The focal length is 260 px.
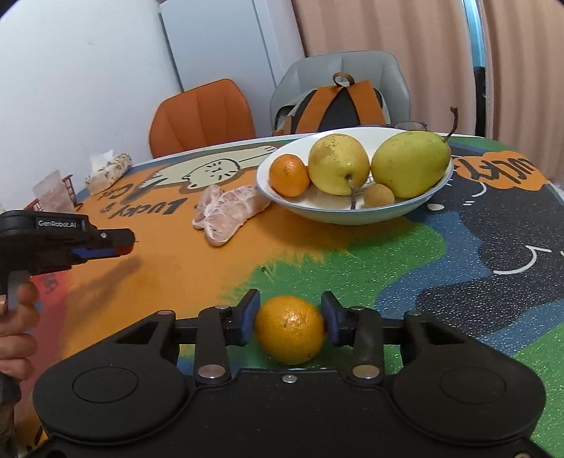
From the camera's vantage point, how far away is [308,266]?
8.04 inches

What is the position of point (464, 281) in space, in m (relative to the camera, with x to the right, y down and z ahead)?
(0.125, 0.034, 0.155)

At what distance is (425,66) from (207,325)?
155.1 centimetres

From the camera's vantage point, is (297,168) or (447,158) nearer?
(447,158)

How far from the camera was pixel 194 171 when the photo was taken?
45.5cm

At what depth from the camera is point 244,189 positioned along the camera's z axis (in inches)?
11.31

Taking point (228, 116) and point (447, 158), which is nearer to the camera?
point (447, 158)

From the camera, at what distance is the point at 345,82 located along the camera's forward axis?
0.675 meters

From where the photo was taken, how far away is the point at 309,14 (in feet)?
3.496

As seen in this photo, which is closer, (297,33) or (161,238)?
(161,238)

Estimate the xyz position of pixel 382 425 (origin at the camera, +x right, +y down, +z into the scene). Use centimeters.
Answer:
(1.8, 3.8, 3.9)

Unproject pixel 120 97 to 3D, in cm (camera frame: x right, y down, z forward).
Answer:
(-70.2, -56.1, 80.9)

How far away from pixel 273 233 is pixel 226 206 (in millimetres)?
62

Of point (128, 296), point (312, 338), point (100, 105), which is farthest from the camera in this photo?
point (100, 105)

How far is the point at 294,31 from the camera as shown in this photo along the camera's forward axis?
1.085 m

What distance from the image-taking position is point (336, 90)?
69.2 cm

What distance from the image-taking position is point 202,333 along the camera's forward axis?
0.249ft

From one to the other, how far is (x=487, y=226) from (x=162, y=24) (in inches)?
59.09

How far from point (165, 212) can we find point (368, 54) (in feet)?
2.500

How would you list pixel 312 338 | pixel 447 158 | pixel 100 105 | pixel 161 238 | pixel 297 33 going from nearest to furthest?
pixel 312 338 → pixel 447 158 → pixel 161 238 → pixel 100 105 → pixel 297 33

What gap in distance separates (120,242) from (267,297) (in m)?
0.144

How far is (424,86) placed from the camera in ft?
3.723

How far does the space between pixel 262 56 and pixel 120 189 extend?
2.635 ft
